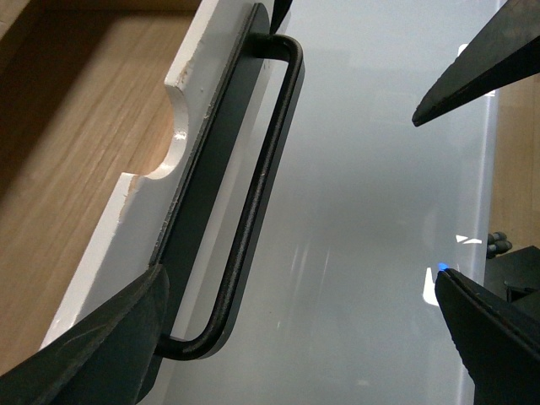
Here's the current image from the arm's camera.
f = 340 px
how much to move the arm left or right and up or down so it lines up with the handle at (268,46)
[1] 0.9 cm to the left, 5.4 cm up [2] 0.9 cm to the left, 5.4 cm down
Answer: [1] 0.9 cm to the left, 5.4 cm up
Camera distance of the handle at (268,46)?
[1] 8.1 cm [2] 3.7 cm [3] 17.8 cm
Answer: [3] 17.8 cm
